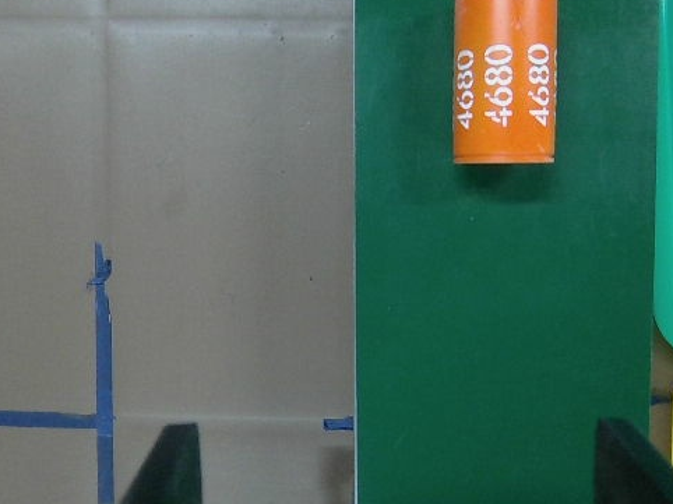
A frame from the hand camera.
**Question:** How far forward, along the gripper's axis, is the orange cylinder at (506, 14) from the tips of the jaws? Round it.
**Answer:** 0.13 metres

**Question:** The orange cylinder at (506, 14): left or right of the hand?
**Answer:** Right

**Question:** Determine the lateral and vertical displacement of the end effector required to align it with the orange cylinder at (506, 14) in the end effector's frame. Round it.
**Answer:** 0.06 metres to the right / 0.13 metres up

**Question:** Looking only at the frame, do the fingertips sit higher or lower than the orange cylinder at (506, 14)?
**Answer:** Lower

